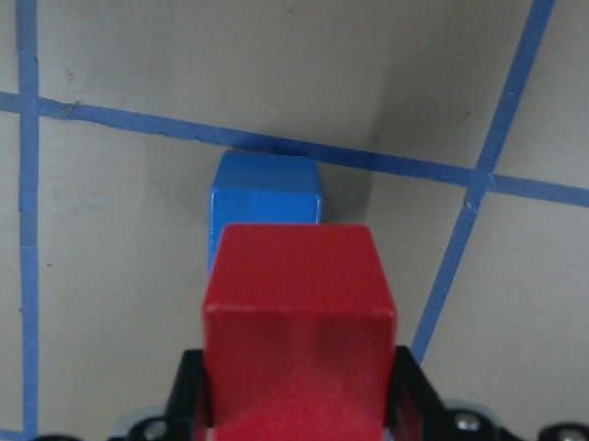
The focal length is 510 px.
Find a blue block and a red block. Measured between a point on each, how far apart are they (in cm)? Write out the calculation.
Blue block: at (258, 188), depth ≈ 22.4 cm
Red block: at (300, 312), depth ≈ 12.8 cm
Difference in the image plane ≈ 3.3 cm
Depth difference = 22.4 - 12.8 = 9.6 cm
Straight-line distance = sqrt(difference in the image plane^2 + depth difference^2) = sqrt(3.3^2 + 9.6^2) = 10.2 cm
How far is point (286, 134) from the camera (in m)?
0.26
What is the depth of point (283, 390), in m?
0.14
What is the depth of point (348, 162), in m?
0.27
